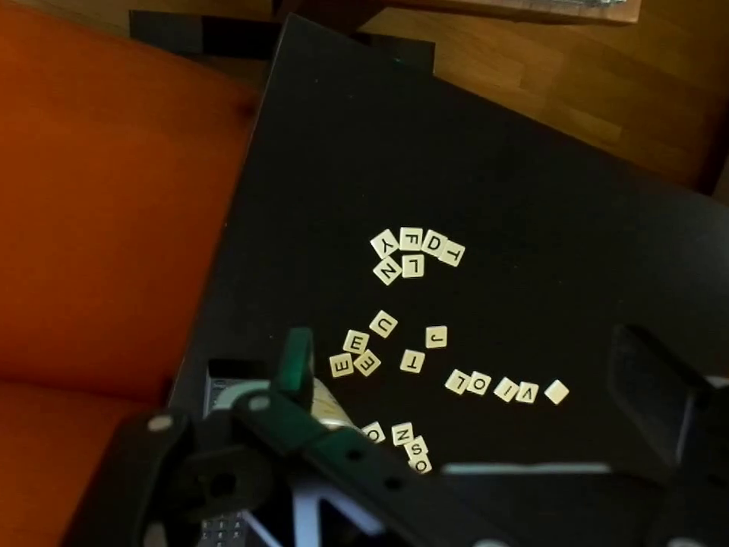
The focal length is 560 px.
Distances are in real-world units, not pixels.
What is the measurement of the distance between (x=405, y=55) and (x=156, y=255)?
724mm

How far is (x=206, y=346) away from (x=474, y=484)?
394 mm

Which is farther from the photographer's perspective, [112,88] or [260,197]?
[112,88]

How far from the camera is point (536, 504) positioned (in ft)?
0.287

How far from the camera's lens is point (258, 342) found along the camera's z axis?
1.518 ft

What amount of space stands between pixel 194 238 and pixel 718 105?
59.46 inches

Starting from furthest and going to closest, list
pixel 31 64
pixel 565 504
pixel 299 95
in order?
1. pixel 31 64
2. pixel 299 95
3. pixel 565 504

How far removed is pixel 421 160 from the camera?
18.04 inches

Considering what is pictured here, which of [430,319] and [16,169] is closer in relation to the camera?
[430,319]

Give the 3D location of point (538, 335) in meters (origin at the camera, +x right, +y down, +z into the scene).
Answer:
(0.163, 0.058, 0.525)

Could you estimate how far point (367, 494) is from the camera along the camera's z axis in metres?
0.082

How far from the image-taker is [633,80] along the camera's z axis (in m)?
1.494

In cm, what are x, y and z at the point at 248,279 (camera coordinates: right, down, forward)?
(-9.4, 0.5, 44.8)

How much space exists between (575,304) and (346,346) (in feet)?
0.725

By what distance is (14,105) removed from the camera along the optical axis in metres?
0.754

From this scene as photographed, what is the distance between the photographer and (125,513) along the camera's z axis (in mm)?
83

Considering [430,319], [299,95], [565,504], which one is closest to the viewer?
[565,504]

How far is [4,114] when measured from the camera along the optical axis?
75.5 centimetres

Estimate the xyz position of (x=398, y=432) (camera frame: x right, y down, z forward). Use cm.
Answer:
(3.1, 14.7, 51.5)

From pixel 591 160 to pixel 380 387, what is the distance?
275mm

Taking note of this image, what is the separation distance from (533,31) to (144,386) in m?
1.207

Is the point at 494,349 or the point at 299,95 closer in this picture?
the point at 299,95

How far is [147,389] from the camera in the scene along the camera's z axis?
0.899m
